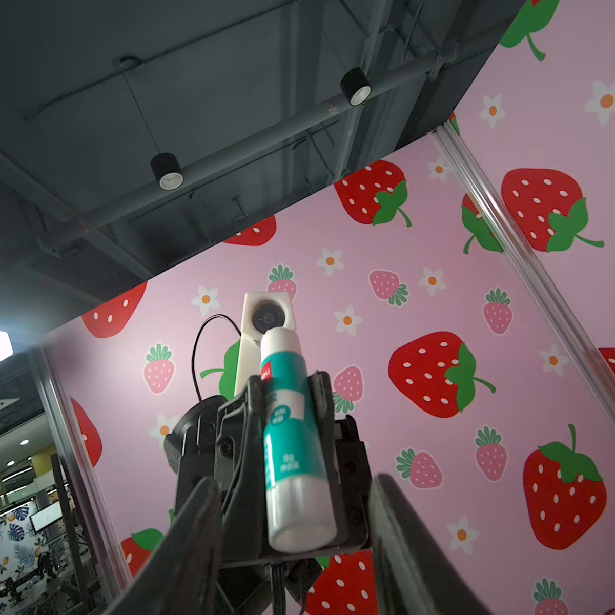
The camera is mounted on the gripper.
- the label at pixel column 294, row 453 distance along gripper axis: 0.013 meters
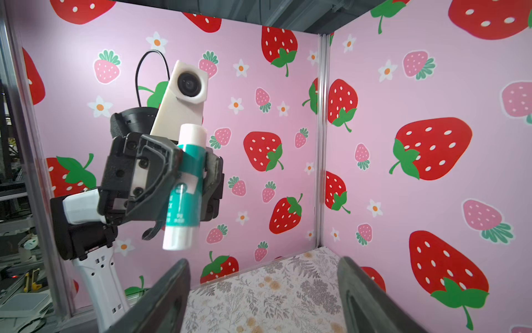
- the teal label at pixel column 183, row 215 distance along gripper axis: 0.019 meters
